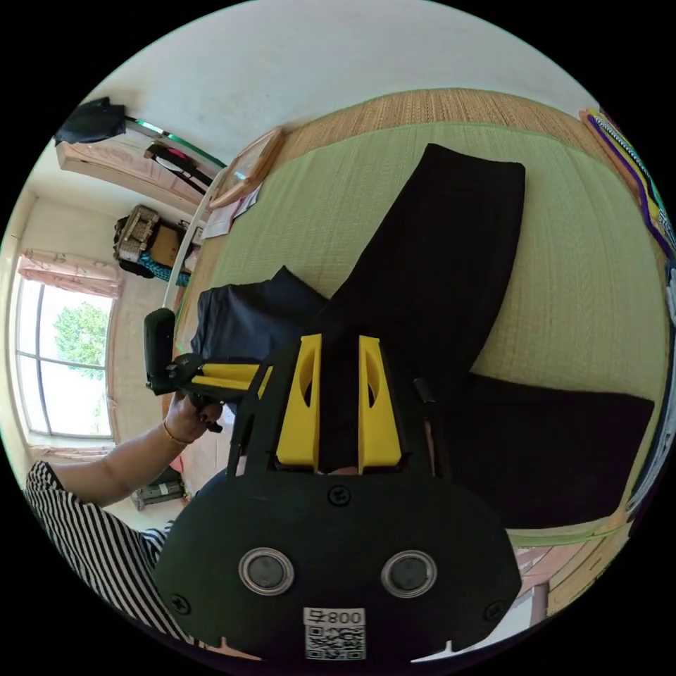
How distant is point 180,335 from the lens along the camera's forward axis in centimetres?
77.2

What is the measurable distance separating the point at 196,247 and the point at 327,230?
2389mm

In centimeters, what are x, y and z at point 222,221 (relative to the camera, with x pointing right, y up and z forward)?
(-50.6, 53.4, 67.3)

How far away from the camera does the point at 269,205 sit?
0.516m

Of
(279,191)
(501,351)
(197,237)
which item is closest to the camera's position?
(501,351)

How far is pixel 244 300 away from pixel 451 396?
45.9cm

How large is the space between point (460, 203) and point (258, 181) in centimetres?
73.5

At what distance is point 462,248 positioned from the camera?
22.2 cm

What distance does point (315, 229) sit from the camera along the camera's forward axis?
39.4 cm

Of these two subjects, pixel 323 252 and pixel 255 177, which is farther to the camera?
pixel 255 177

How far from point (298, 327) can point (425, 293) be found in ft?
0.711

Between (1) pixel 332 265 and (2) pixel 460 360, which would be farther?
(1) pixel 332 265

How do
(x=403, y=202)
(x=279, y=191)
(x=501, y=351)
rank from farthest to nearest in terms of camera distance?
(x=279, y=191) → (x=403, y=202) → (x=501, y=351)

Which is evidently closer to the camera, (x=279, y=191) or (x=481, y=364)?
(x=481, y=364)

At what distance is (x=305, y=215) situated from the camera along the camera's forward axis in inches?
16.50

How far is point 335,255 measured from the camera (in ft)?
1.170

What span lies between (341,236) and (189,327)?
0.768 meters

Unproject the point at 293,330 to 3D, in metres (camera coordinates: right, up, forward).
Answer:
(-0.083, 0.024, 0.353)

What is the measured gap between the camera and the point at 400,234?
10.36 inches

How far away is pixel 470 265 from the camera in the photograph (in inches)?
8.52

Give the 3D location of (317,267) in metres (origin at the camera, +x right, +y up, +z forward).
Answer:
(-0.043, 0.154, 0.377)

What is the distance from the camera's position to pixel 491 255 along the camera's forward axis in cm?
20.3

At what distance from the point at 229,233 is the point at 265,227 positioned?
27.9cm
